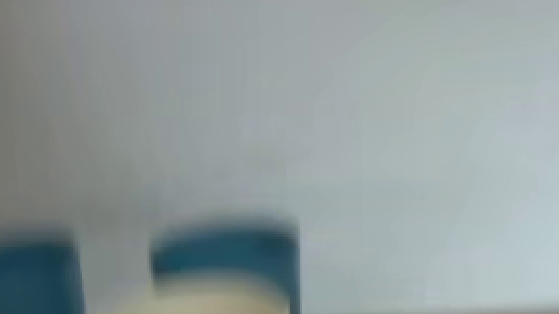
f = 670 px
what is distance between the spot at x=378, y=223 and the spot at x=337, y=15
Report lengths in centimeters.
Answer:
Somewhere around 19.3 centimeters.
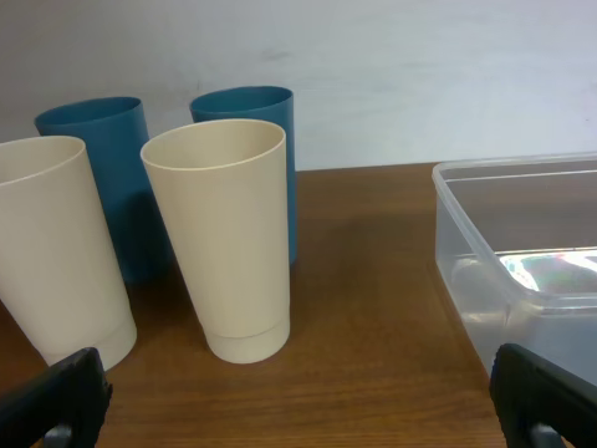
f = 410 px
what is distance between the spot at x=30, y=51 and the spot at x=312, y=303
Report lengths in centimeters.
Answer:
Somewhere around 52.3 centimeters.
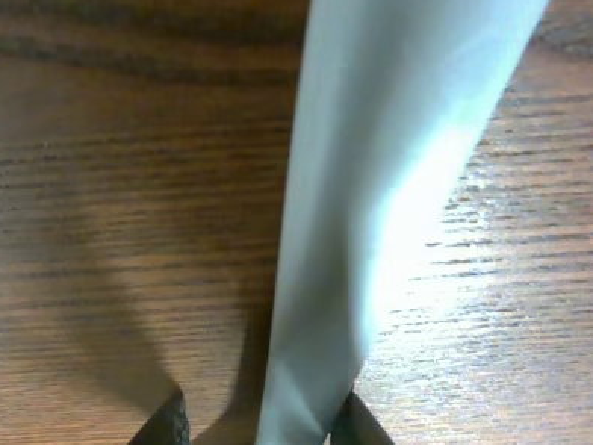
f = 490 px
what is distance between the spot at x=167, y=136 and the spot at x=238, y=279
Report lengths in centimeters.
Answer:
Somewhere around 2.5 centimeters.
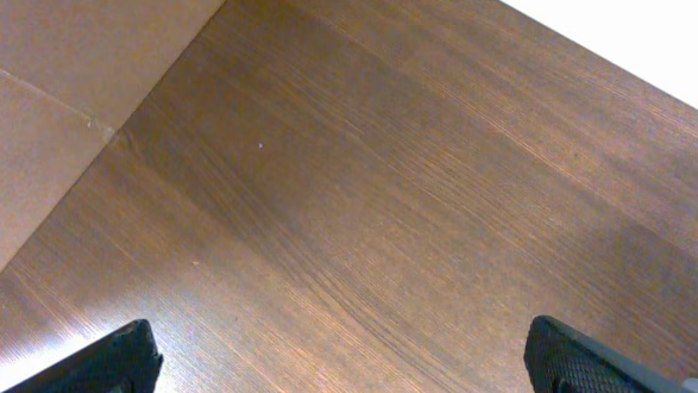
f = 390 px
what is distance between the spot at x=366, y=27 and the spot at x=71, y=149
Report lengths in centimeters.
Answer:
Somewhere around 38.6 centimeters.
